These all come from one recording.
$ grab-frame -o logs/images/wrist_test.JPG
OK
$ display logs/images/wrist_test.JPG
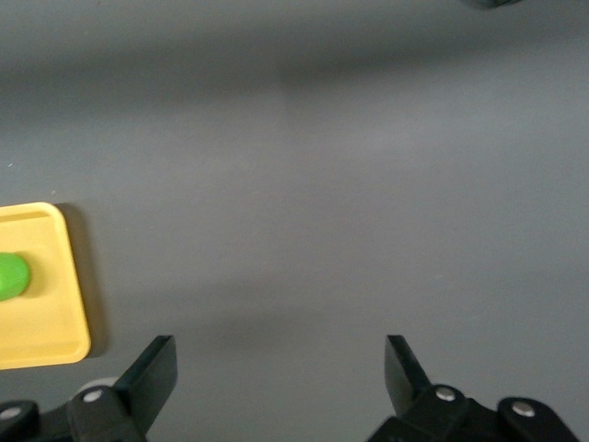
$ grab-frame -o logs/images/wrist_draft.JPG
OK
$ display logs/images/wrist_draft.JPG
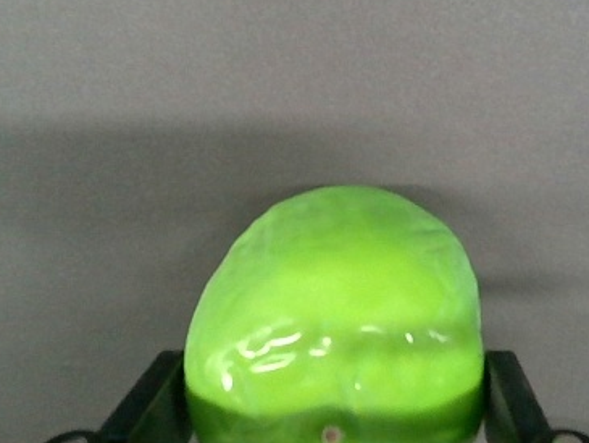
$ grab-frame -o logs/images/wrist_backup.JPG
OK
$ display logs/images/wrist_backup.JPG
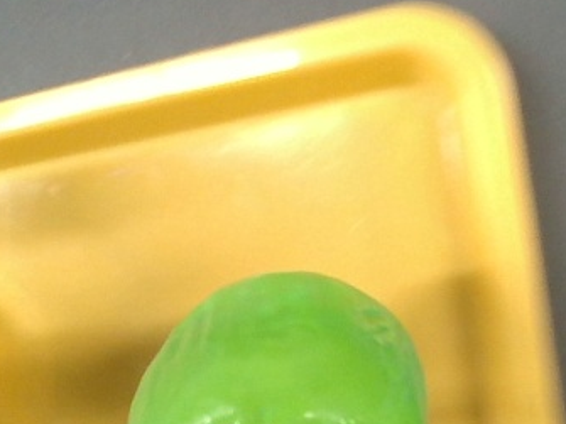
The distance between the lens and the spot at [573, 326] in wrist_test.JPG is 21.2 in.
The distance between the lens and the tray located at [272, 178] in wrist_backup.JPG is 10.7 in.
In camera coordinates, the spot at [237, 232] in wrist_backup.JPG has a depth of 10.9 in.
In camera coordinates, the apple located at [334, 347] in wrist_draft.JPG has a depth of 5.0 in.
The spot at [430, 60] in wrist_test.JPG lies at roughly 20.0 in from the camera.
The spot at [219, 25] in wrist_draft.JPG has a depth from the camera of 6.8 in.
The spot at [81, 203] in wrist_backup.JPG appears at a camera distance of 11.7 in.
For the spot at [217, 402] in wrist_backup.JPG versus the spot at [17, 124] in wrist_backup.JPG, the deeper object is the spot at [17, 124] in wrist_backup.JPG.
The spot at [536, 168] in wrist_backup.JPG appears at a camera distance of 9.6 in.
